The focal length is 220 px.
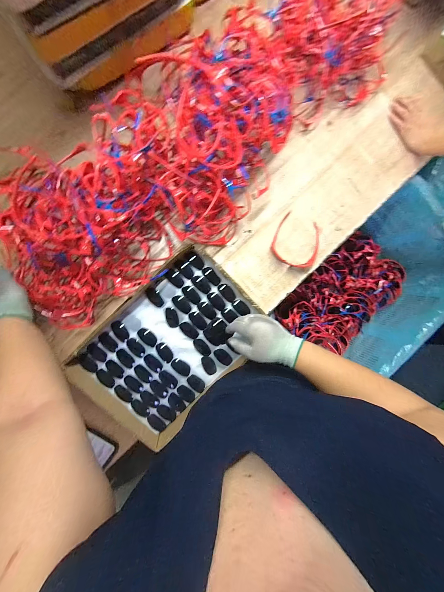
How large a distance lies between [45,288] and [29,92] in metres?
0.459

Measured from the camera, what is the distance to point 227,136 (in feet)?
1.354

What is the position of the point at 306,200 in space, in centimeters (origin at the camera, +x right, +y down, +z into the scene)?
(23.6, -26.7, 62.2)

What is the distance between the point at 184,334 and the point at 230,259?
0.236 m

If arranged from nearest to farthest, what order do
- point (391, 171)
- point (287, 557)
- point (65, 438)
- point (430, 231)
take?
point (287, 557) < point (65, 438) < point (391, 171) < point (430, 231)

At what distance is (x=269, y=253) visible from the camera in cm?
61.7

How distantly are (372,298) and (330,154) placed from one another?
59.6 centimetres

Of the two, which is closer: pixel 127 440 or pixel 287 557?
pixel 287 557

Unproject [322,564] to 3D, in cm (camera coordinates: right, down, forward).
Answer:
(7.2, 19.2, 16.0)

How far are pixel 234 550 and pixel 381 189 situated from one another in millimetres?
827

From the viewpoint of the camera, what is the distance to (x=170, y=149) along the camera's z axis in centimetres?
43.1

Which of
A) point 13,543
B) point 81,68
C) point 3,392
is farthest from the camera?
point 81,68

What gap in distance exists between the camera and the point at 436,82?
62.1 cm

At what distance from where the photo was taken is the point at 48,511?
0.690 ft

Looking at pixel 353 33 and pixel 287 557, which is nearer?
pixel 287 557

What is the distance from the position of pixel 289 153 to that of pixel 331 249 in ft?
0.944

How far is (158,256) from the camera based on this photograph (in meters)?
0.586

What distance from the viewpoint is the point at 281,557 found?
6.66 inches

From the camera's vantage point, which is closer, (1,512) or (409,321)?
(1,512)

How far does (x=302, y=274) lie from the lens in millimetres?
634

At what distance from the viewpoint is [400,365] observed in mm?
728

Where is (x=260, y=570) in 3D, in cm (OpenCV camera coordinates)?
(2.9, 20.2, 16.5)

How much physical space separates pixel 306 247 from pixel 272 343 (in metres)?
0.331
